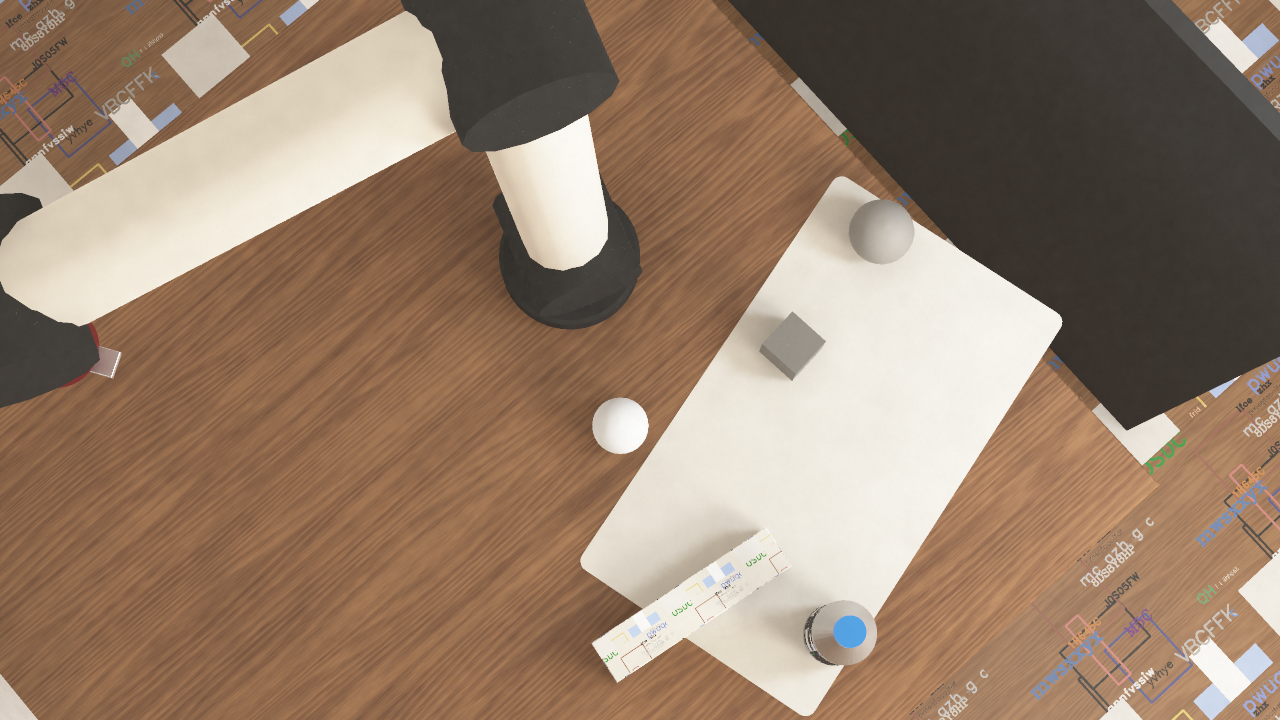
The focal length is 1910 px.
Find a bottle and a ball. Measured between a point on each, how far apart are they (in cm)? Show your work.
Bottle: at (840, 633), depth ≈ 177.7 cm
Ball: at (881, 231), depth ≈ 192.4 cm
Offset across the image ≈ 38.8 cm
Depth offset = 192.4 - 177.7 = 14.7 cm
Total distance = √(offset across the image² + depth offset²) = √(38.8² + 14.7²) = 41.5 cm
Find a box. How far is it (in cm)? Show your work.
Location: (691, 604)
Opposite edges: (605, 662), (778, 546)
Size in pixels = √((778 - 605)² + (662 - 546)²) = 208 px
True size ≈ 20.6 cm
Distance = focal length × true size / size in pixels = 1910 × 20.6 / 208 = 189.2 cm
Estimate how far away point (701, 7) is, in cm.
203.1
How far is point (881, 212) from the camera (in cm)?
192.9
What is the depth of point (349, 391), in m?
1.961
